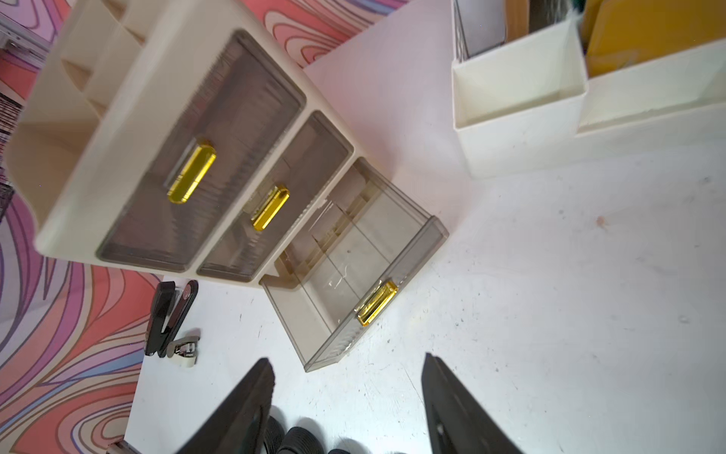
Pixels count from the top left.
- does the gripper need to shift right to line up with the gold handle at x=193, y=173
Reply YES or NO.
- NO
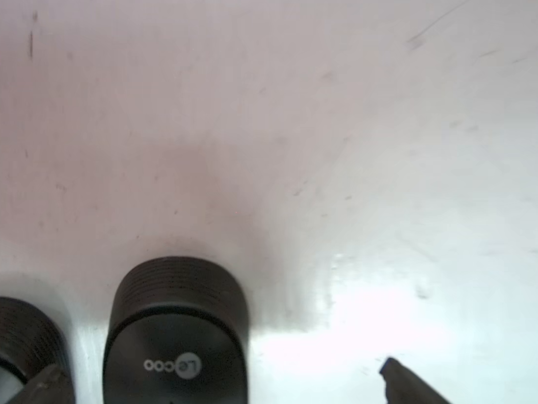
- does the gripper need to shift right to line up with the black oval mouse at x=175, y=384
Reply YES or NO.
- NO
